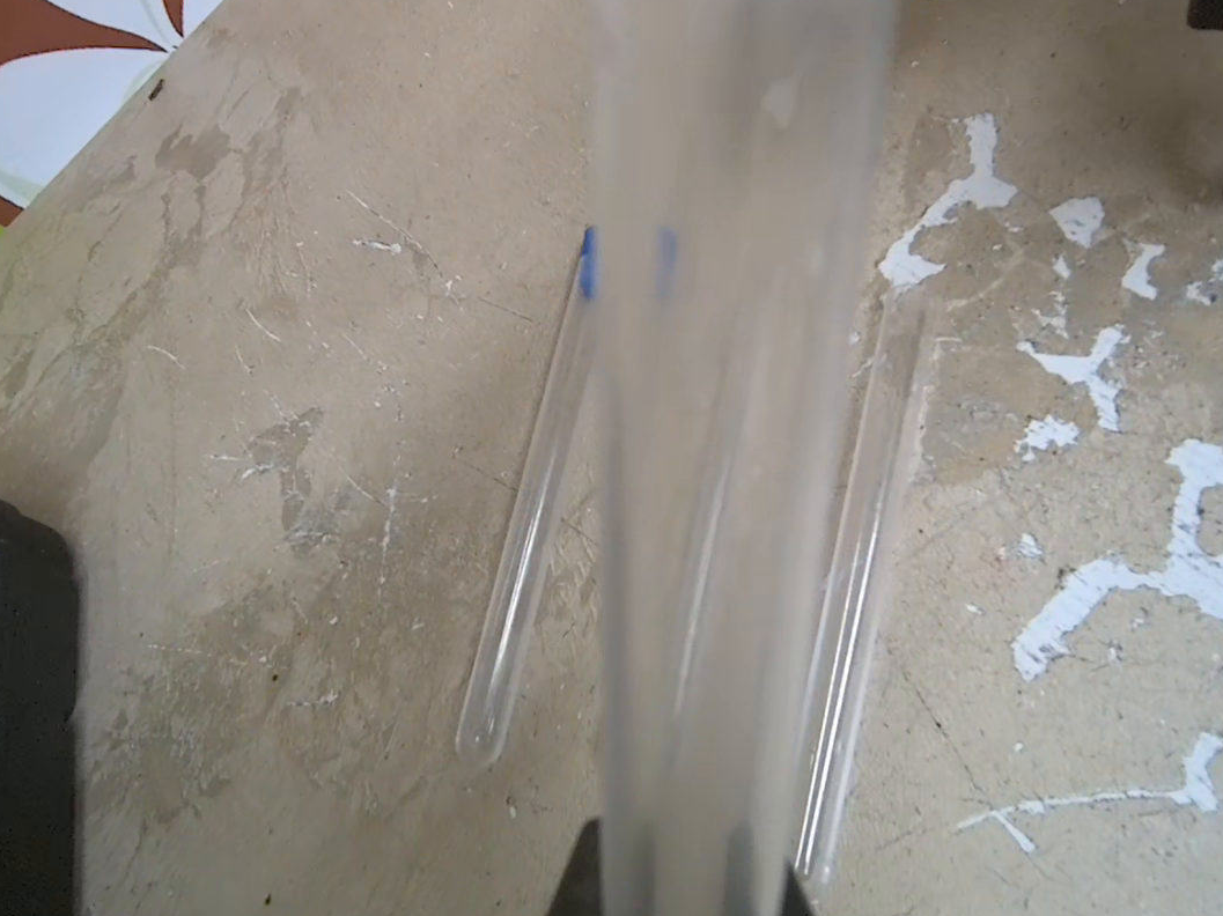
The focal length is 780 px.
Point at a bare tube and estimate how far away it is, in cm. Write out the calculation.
Pixel: (498, 671)
Opposite edges: (475, 764), (592, 269)
Size in pixels = √((592 - 475)² + (764 - 269)²) = 509 px
Actual size ≈ 15.1 cm
Depth = focal length × actual size / size in pixels = 780 × 15.1 / 509 = 23.1 cm
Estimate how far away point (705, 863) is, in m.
0.087
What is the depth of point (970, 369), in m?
0.220
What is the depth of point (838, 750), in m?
0.197
